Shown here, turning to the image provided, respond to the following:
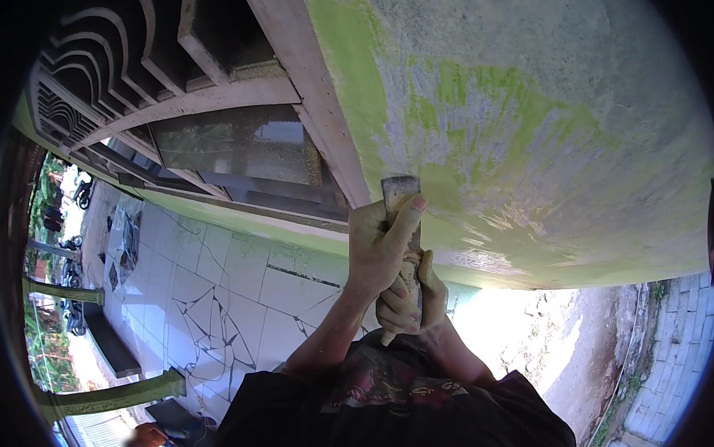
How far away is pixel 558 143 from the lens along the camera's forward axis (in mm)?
103

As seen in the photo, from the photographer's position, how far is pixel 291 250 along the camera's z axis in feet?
7.04

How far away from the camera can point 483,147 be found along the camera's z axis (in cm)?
14.2

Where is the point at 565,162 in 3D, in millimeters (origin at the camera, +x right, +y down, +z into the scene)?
(143, -44, 114)

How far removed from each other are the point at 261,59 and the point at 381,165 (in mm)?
140

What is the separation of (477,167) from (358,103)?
0.334ft

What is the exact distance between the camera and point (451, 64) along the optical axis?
0.289ft

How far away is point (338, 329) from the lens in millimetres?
282

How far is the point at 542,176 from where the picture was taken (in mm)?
142

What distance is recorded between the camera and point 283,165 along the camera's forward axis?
1.052 ft

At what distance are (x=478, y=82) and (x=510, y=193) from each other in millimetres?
134

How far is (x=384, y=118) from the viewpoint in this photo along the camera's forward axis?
145mm

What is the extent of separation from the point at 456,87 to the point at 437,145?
0.06 m

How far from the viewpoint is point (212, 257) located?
2.25 m

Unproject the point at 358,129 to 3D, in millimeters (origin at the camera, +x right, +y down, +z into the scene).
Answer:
(1, -69, 166)

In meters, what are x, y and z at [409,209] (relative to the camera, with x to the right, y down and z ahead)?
(0.050, -0.013, 0.224)

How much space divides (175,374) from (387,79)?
372.7 centimetres
